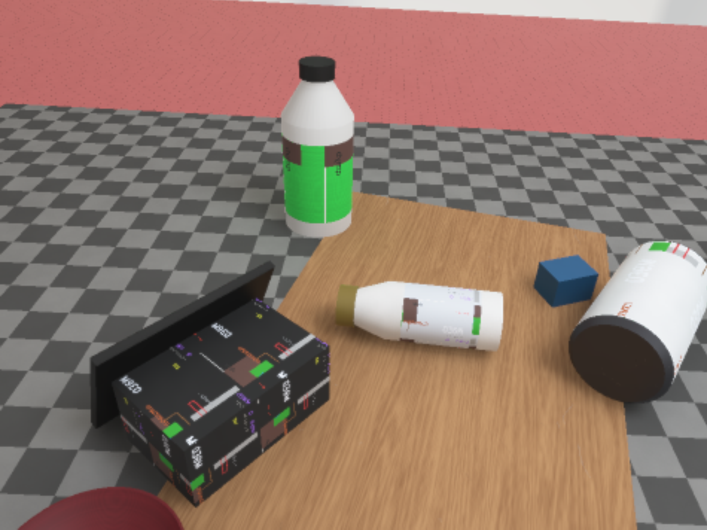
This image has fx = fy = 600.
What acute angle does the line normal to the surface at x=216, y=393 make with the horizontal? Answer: 90°
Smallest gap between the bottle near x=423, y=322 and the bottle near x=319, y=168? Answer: 4.3 inches
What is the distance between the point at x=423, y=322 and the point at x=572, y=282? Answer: 5.4 inches
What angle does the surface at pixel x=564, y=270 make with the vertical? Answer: 90°
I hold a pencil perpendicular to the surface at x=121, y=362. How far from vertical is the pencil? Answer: 68°
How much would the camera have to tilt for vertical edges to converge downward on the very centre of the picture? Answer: 55°
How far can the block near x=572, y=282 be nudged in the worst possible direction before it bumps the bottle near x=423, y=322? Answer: 2.2 inches
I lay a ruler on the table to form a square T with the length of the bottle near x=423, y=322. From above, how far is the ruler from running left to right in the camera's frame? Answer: 83°
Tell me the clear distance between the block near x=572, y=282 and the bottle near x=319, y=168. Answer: 7.0 inches
